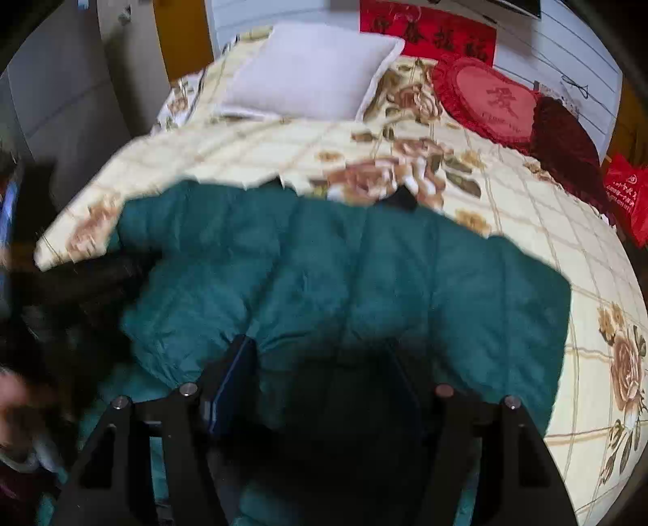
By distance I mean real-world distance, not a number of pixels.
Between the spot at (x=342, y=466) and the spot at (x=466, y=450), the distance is 66mm.
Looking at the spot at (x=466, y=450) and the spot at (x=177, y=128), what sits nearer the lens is the spot at (x=466, y=450).
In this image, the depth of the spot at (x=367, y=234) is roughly 154mm.
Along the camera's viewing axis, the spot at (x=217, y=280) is 144mm out.
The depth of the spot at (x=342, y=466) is 88mm.
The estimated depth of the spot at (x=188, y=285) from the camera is 146mm.
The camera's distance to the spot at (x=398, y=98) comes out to 561mm.
